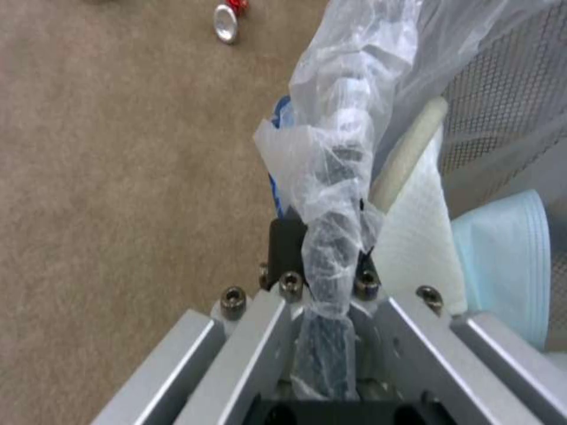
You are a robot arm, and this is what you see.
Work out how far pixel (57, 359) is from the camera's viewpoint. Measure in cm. 37 cm
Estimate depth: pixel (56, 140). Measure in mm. 469 mm
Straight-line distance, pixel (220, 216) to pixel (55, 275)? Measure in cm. 24 cm
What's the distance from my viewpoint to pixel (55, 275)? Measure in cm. 40 cm
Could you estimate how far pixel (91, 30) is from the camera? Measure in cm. 56 cm
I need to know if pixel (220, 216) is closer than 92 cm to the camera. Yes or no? yes
